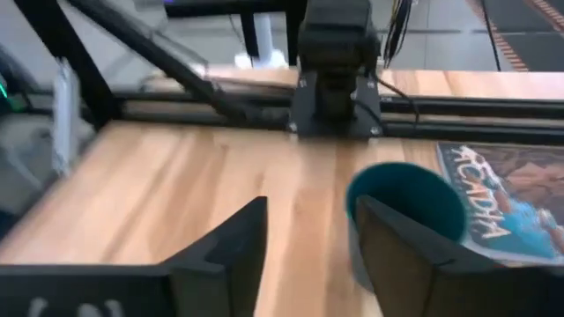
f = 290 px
* **camera range to the point at (366, 86):** 43 centimeters
* **Euclidean the point at (177, 208)–the point at (263, 117):** 19 centimeters
* **the point at (432, 259) depth:** 6 centimeters
* **range to the point at (263, 117):** 45 centimeters
